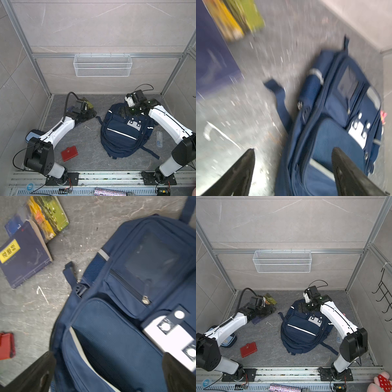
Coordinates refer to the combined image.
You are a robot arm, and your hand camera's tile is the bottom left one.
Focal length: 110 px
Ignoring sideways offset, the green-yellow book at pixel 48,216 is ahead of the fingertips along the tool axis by 35.2 centimetres.
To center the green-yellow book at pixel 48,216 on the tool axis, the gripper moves 18.5 centimetres left and 13.6 centimetres up.
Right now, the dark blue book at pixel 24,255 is 40.8 centimetres from the gripper tips.
